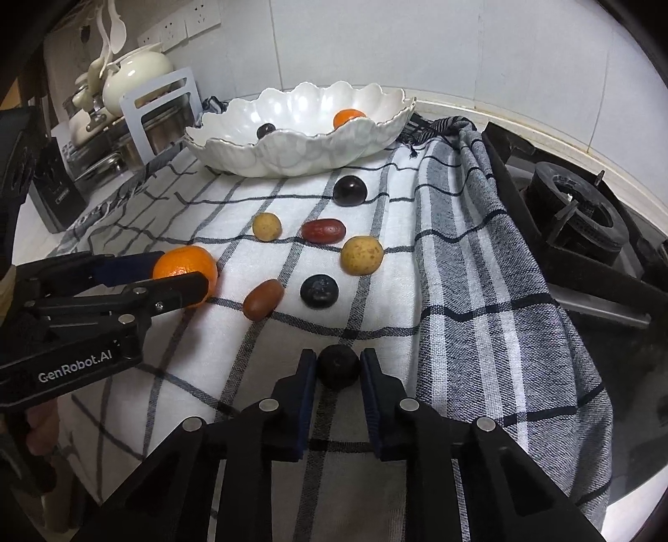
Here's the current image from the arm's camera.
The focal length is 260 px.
Would a person carrying the small dark round fruit located at 318,292 over to the checked cloth located at 458,313 have to move it toward the right or the left side of the photo?
right
If the bowl located at 304,144 stays put, which way does the checked cloth located at 458,313 go to reach it, right or left?
left
In the image, is the small dark round fruit located at 318,292 up or down from the bowl located at 304,144?
down
Which direction on screen, down or up, brings the bowl located at 304,144 to the checked cloth located at 458,313?
down
Check this for me: is the small dark round fruit located at 318,292 wider than 60mm?
no
